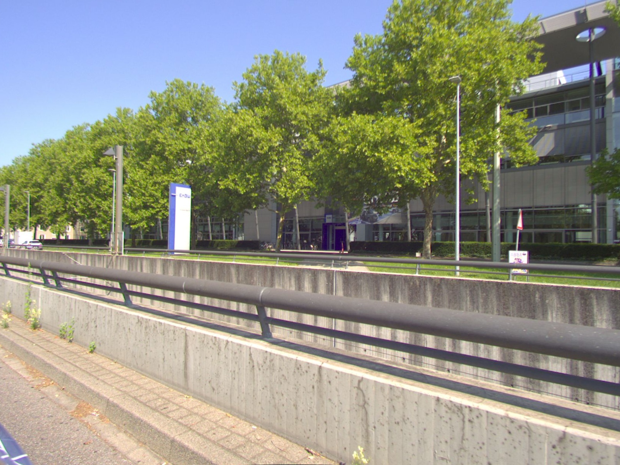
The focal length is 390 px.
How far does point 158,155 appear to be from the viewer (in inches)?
1547

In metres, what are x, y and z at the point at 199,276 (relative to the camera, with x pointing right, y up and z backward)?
(-4.72, -1.82, -16.26)

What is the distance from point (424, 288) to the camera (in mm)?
10056

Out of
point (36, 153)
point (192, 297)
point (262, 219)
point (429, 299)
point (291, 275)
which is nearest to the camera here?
point (429, 299)

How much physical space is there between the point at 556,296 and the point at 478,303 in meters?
1.57

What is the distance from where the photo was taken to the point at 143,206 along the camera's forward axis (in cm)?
3643

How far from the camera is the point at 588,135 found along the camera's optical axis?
121 ft

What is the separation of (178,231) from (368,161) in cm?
1947

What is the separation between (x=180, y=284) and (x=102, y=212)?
117 ft

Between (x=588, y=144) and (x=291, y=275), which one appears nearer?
(x=291, y=275)

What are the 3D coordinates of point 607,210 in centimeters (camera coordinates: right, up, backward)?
(2565, 184, -3455)

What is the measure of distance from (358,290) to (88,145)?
52121 mm

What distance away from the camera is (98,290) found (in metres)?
22.6

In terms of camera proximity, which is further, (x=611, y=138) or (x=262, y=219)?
(x=262, y=219)

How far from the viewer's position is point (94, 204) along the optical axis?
4472cm

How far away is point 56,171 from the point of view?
188 feet

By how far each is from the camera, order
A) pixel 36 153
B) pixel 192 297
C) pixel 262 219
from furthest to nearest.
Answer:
pixel 36 153 → pixel 262 219 → pixel 192 297

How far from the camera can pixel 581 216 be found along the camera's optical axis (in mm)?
37428

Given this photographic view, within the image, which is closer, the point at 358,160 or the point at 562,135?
the point at 358,160

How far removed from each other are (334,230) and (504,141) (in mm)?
30228

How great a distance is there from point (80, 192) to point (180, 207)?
863 inches

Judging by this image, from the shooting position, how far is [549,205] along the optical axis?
3861cm

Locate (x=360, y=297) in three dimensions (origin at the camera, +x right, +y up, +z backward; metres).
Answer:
(1.45, -1.82, -11.17)
